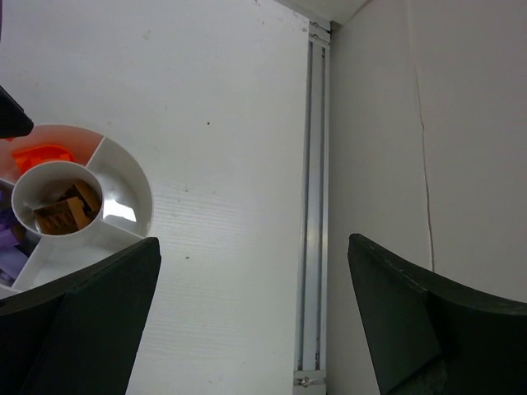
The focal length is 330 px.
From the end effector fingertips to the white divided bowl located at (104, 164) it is 10 in.
